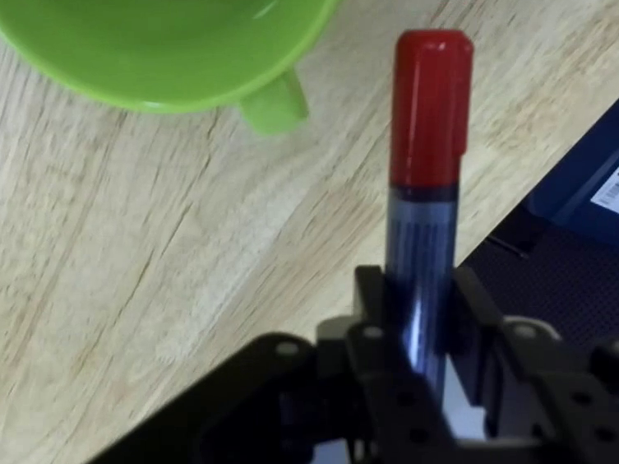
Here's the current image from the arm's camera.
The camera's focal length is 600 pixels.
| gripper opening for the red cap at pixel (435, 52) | 2 cm |
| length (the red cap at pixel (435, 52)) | 4 cm |
